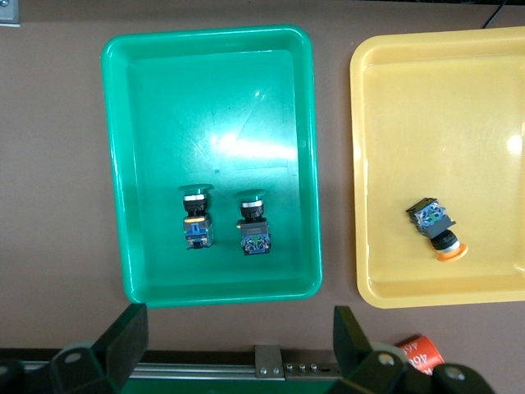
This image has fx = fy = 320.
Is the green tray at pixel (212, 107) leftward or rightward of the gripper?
left
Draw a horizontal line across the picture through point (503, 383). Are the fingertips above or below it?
above
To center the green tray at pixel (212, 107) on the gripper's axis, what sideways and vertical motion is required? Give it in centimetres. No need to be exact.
5 left and 15 up
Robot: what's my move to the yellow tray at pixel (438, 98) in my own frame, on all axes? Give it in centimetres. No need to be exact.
23 right, 16 up and 26 forward
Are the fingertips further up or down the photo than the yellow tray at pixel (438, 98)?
down
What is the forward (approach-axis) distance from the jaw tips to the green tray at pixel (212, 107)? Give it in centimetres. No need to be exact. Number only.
26
